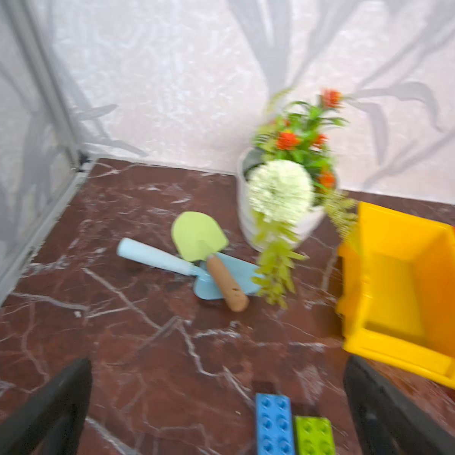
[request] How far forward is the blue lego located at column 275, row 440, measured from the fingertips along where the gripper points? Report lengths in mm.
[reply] 68 millimetres
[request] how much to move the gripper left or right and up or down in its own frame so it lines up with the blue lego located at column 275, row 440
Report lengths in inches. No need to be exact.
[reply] 2 inches to the right, 7 inches down
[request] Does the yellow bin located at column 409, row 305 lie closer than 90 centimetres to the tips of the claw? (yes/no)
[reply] yes
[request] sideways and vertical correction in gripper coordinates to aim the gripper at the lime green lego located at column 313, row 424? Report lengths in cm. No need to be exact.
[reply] 10 centimetres to the right, 19 centimetres down
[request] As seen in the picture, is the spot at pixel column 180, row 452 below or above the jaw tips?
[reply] below
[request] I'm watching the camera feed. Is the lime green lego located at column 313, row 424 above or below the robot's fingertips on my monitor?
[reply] below
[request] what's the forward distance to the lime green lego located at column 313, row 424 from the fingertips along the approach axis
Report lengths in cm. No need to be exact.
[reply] 8 centimetres
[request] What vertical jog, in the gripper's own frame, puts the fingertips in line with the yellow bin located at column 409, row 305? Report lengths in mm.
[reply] 157 millimetres down
